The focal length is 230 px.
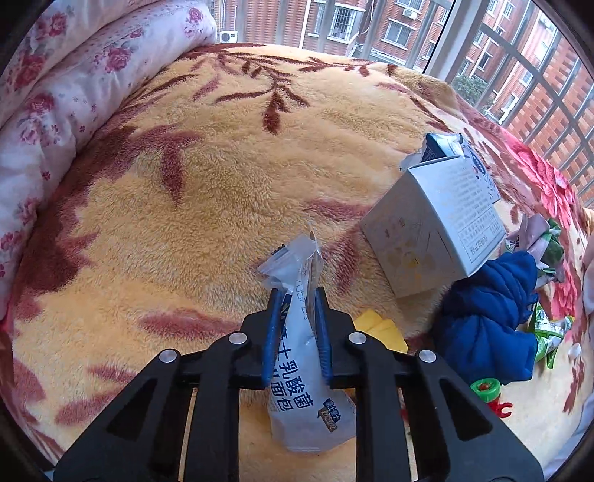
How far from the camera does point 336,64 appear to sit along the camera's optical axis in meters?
0.289

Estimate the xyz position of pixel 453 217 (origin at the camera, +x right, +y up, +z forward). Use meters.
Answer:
(0.072, 0.011, 0.088)

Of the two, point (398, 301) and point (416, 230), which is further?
point (398, 301)

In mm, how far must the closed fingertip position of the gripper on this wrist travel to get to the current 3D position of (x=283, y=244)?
34

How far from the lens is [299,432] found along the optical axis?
2.84 inches

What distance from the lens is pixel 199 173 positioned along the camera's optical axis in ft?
0.483

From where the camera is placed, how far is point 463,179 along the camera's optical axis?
101 mm

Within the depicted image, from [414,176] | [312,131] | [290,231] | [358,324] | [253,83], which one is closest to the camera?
[414,176]

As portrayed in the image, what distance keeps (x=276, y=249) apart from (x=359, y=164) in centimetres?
10.2

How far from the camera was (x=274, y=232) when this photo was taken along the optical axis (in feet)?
0.460

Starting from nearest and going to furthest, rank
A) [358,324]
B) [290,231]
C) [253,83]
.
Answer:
[358,324], [290,231], [253,83]

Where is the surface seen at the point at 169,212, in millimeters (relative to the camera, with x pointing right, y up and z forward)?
(-90, 20, 140)

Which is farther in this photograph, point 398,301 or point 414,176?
point 398,301

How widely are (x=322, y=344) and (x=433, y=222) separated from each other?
7.1cm

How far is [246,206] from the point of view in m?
0.144

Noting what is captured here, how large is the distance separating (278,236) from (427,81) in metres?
0.387

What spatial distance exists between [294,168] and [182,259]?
9.9 cm

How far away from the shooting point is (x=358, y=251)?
0.143 meters

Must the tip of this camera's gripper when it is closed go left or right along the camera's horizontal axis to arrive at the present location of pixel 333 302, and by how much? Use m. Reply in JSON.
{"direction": "right", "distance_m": 0.021}

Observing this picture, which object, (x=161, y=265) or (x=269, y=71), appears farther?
(x=269, y=71)

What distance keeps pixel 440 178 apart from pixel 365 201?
6.8cm

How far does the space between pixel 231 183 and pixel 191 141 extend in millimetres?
56

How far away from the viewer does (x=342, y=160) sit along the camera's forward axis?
17.5 centimetres

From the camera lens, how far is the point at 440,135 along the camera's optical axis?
13.9 centimetres

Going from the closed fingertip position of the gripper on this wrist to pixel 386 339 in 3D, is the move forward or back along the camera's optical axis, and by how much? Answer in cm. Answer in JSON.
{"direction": "back", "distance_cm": 2.3}

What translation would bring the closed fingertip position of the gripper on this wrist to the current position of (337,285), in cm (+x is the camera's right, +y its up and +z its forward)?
(2.3, 0.8, 0.4)

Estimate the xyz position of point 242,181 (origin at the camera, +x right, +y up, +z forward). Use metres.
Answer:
(-0.038, 0.040, 0.148)
